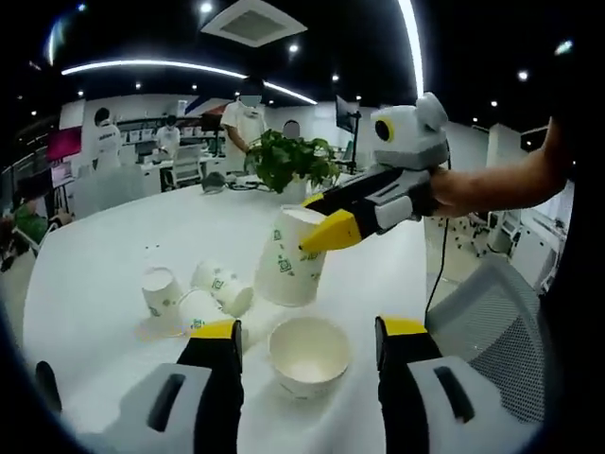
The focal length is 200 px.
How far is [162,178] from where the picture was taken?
2228mm

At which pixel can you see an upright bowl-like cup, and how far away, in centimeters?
[309,352], 16.2 centimeters

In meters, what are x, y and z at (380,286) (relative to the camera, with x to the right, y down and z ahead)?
(0.152, 0.124, 0.383)

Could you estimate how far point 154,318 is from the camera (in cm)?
19.6

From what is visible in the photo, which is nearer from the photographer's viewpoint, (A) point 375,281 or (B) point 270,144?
(A) point 375,281

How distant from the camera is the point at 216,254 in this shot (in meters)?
0.430

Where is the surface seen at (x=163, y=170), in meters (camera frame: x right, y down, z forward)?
(-2.068, -0.799, 2.238)

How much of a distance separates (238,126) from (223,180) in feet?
2.400

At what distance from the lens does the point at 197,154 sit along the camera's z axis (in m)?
2.561

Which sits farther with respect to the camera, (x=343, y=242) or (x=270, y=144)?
(x=270, y=144)

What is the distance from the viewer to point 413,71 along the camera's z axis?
2.641m

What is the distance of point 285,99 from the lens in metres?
5.503

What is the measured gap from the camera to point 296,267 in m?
0.178

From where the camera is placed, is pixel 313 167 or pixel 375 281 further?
pixel 313 167

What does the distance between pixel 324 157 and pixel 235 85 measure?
551.8 cm

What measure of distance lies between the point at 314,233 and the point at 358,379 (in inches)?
7.93

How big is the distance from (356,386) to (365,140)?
5.787m

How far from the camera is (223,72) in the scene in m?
2.910

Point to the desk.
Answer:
[95, 265]
